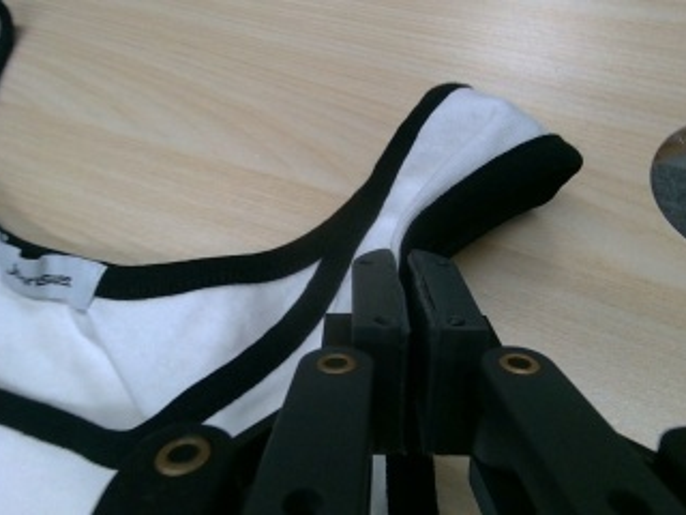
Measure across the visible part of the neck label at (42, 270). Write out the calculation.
Physical size: about 1.5 cm
Opposite edges: (34, 296), (49, 252)
Size in pixels = sqrt((49 - 34)^2 + (296 - 252)^2) = 46 px
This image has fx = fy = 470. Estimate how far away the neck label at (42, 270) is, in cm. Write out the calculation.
Depth = focal length * physical size / size in pixels = 470 * 1.5 / 46 = 15.3 cm
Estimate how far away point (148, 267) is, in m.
0.14
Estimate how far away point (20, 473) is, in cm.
12.7
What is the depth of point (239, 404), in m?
0.11
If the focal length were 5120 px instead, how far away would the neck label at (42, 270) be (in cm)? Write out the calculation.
Depth = focal length * physical size / size in pixels = 5120 * 1.5 / 46 = 167.0 cm
